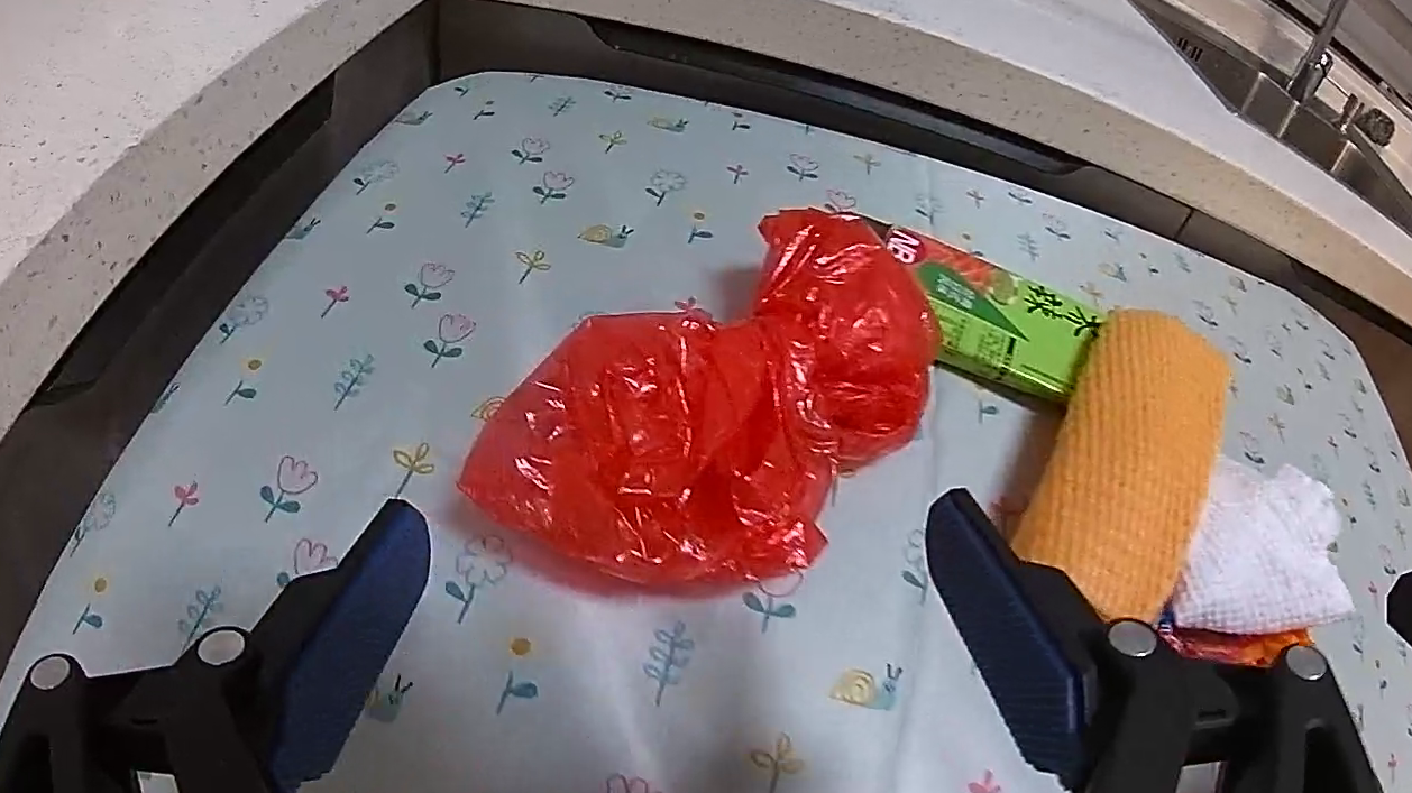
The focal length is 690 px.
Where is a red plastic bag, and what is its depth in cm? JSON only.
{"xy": [672, 446], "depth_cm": 16.4}
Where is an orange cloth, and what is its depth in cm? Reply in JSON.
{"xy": [1121, 491], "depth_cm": 17.5}
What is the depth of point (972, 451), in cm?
22.9
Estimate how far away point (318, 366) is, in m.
0.22
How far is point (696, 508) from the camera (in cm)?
15.9
